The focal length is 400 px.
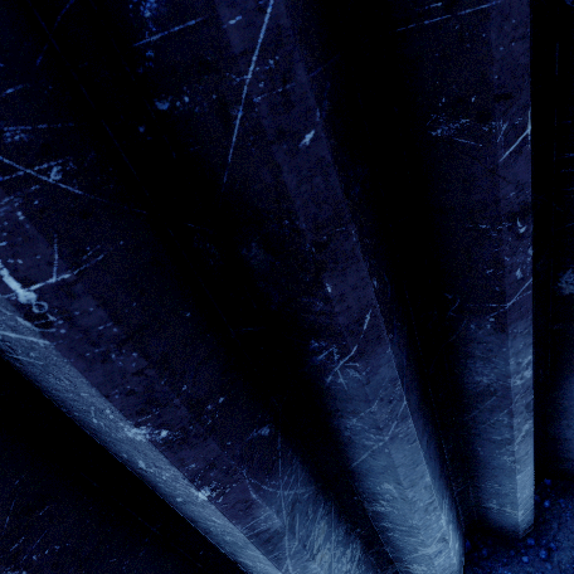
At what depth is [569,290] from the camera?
1.43 metres

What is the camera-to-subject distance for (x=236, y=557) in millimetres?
1472

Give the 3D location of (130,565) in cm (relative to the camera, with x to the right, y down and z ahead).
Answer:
(-44, 80, 124)

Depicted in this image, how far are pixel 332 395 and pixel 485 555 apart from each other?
1.78 metres

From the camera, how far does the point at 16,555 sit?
0.99 metres

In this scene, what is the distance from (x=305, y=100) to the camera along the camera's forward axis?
695mm

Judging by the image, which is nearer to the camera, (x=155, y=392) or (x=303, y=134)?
(x=303, y=134)

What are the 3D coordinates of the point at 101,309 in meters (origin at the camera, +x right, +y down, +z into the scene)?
(-0.33, 0.04, 0.76)

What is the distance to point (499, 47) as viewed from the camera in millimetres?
766

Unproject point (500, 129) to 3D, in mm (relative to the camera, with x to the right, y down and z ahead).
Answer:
(486, -359, 861)

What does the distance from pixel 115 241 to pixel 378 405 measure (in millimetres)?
830

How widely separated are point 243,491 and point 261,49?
107cm

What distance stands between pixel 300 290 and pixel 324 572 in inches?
47.1

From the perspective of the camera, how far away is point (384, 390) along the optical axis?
45.3 inches

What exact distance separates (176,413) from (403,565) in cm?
177

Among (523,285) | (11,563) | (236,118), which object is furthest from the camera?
(523,285)

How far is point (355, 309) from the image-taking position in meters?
0.97

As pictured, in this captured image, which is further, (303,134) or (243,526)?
(243,526)

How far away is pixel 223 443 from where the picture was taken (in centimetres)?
104

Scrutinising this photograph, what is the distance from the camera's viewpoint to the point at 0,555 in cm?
96

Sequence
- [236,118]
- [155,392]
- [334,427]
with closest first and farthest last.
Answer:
[236,118] → [155,392] → [334,427]

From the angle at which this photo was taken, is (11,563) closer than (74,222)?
No

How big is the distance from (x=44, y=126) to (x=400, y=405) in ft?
3.61
